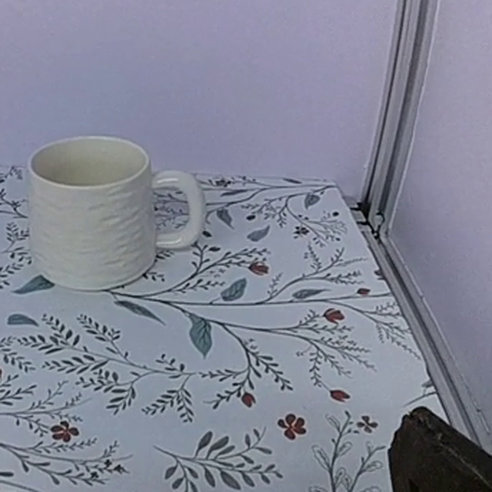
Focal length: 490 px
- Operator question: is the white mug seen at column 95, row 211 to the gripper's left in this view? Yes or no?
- Yes
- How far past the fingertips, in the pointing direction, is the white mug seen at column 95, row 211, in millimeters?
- The axial distance from the jaws to the white mug seen at column 95, row 211 is 222 mm.
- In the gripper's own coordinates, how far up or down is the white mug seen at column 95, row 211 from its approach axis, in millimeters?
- The up/down offset of the white mug seen at column 95, row 211 from the tool axis, in gripper coordinates, is 57 mm down.
